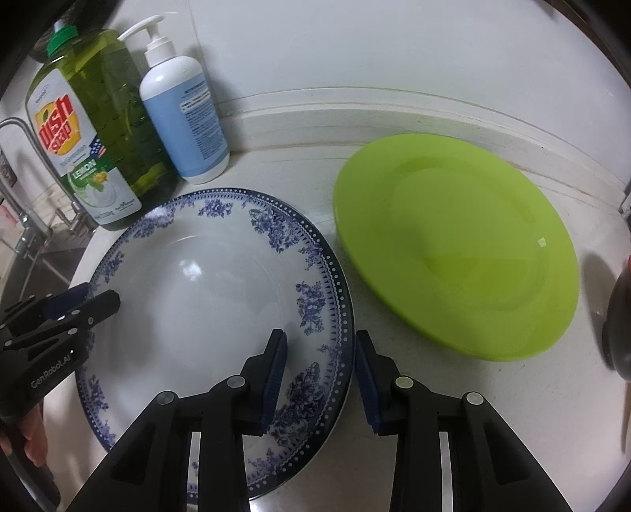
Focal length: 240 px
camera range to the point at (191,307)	0.139 m
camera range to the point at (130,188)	0.160 m
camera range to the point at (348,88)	0.185 m
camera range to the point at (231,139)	0.225 m
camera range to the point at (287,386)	0.107 m
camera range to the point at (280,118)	0.208 m
